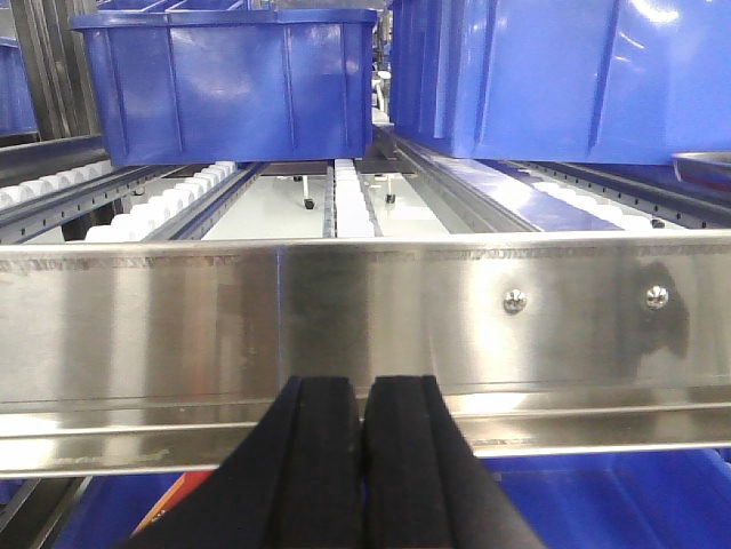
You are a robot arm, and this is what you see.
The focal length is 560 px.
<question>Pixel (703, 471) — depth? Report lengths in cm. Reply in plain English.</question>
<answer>Pixel (703, 471) is at a depth of 75.8 cm.</answer>
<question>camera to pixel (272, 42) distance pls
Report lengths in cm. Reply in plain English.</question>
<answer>Relative to the camera, pixel (272, 42) sits at a depth of 65.1 cm.</answer>
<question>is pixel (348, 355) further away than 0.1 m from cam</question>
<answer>Yes.</answer>
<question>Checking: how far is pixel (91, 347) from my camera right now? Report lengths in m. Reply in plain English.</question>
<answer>Pixel (91, 347) has a depth from the camera of 0.223 m.</answer>
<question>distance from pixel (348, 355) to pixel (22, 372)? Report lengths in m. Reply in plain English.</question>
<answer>Straight-line distance, pixel (348, 355) to pixel (22, 372): 0.130 m.</answer>
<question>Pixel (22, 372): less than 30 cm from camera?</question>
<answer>Yes.</answer>
